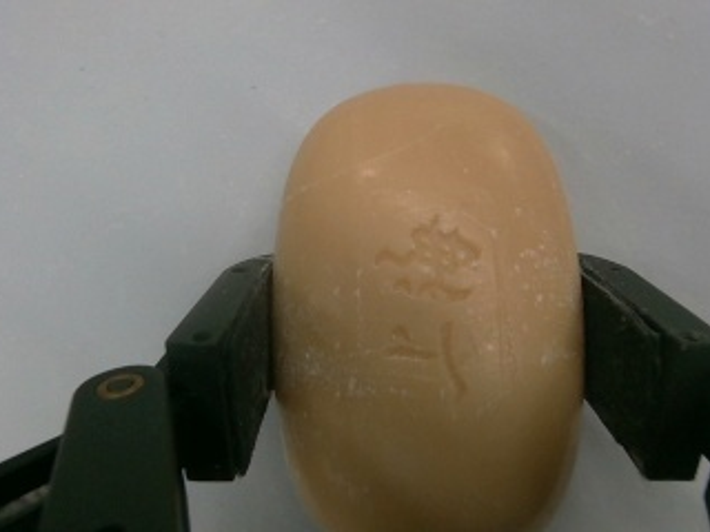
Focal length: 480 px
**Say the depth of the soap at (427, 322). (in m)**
~0.071 meters

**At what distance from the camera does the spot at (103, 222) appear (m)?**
~0.114 meters

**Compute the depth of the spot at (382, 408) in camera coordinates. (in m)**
~0.072 meters

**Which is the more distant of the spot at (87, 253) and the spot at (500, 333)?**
The spot at (87, 253)

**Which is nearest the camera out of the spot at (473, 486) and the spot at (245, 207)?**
The spot at (473, 486)

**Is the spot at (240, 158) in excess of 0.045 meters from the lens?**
Yes

